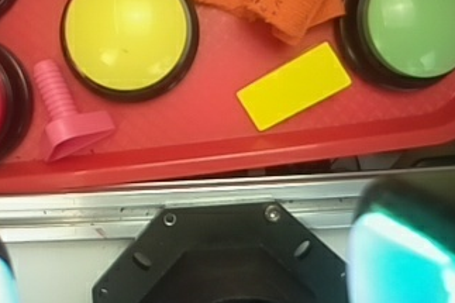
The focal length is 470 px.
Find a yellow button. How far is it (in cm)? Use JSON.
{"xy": [127, 31], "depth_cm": 27.1}
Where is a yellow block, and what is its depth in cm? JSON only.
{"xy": [295, 85], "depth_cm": 28.9}
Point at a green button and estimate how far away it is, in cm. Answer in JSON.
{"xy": [409, 20], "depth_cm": 27.2}
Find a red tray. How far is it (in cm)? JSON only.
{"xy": [168, 158], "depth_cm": 29.0}
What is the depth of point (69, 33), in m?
0.273
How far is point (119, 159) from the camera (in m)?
0.292
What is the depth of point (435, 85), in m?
0.305
